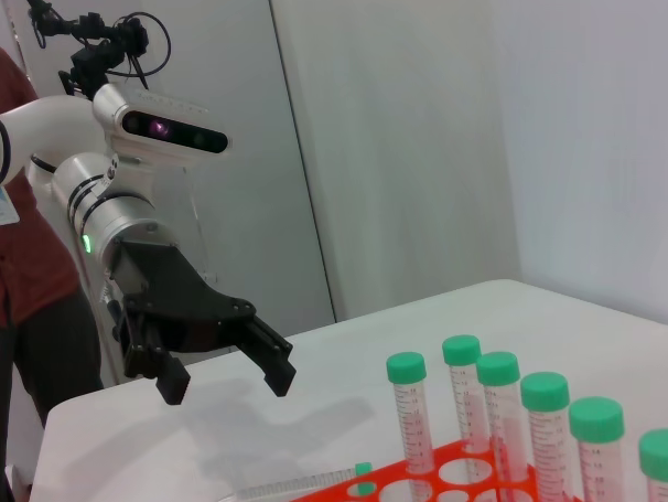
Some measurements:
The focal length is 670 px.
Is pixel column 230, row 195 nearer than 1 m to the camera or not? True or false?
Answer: False
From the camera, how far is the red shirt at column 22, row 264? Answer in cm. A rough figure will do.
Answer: 125 cm
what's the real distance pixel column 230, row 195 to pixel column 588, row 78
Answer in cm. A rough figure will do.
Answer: 125 cm
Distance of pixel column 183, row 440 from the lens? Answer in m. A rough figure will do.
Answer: 0.58 m
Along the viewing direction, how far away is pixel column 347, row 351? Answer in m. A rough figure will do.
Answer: 0.73 m
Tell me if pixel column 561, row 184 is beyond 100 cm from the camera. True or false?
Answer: False
